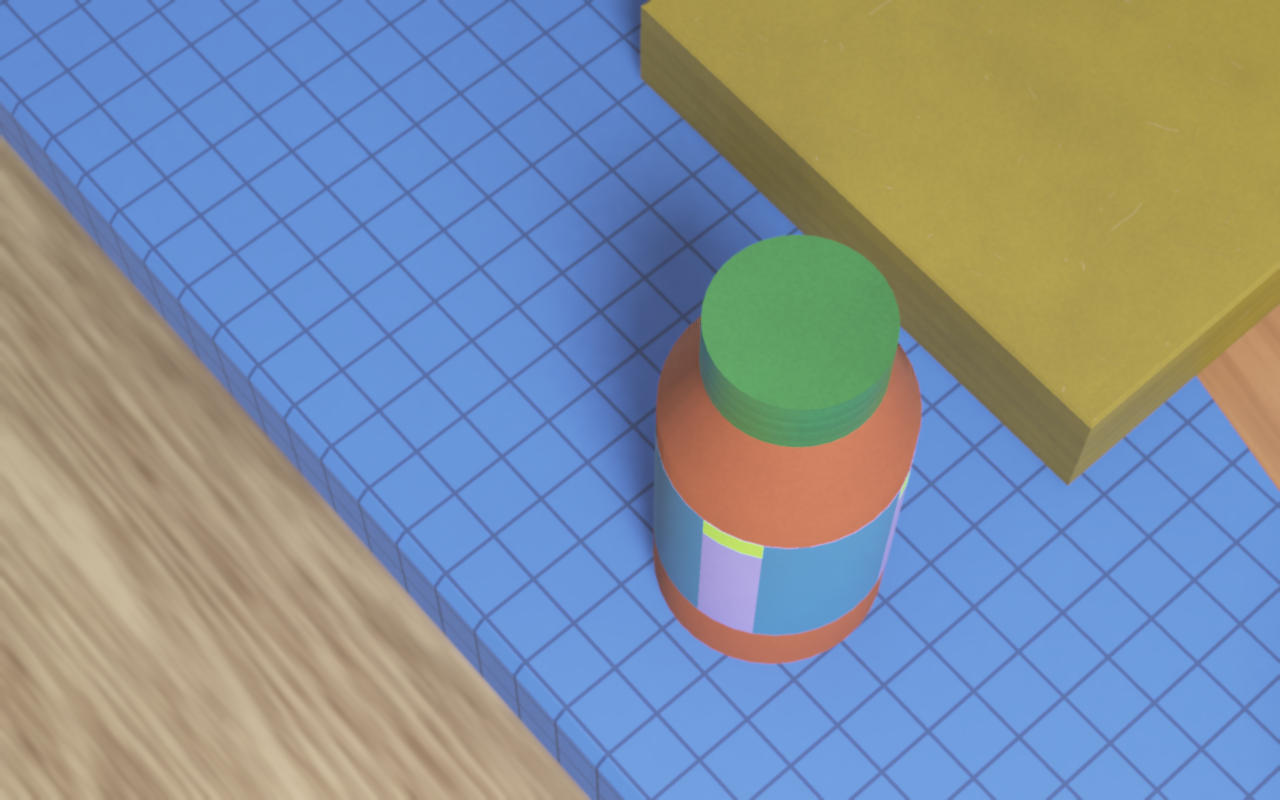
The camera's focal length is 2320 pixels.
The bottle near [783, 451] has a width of 1.6 inches.
